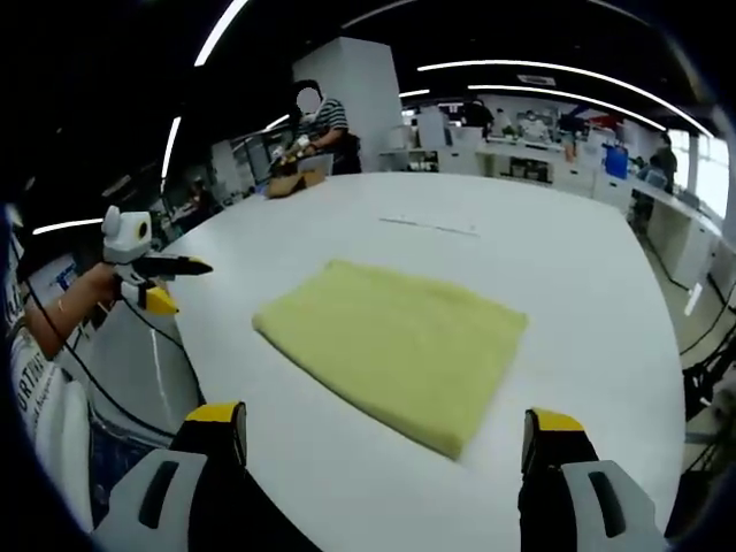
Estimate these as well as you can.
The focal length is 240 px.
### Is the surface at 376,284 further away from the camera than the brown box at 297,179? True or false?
false

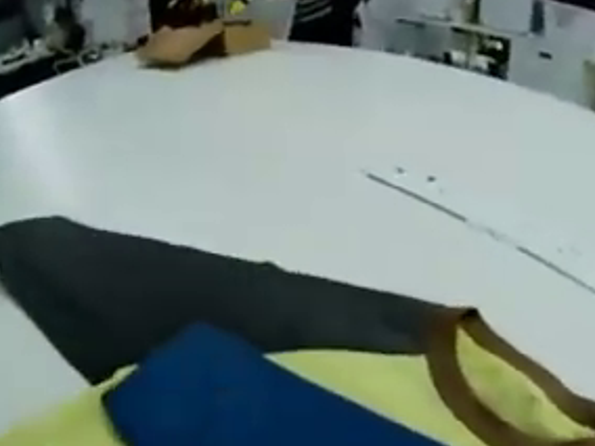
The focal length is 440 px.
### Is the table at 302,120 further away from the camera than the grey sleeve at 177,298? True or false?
true

